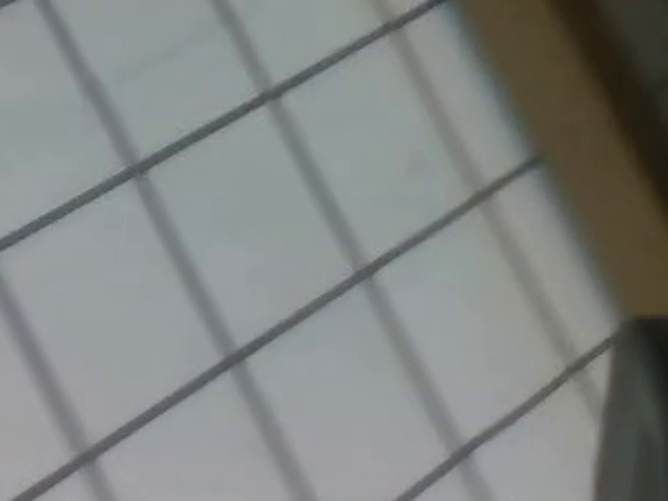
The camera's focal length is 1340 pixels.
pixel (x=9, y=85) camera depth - 30.2 centimeters
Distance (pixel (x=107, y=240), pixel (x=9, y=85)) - 4.2 centimeters
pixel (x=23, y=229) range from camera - 29.6 centimeters
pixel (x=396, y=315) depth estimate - 33.4 centimeters
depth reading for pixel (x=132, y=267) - 30.6 centimeters
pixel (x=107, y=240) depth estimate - 30.5 centimeters
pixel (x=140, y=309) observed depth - 30.5 centimeters
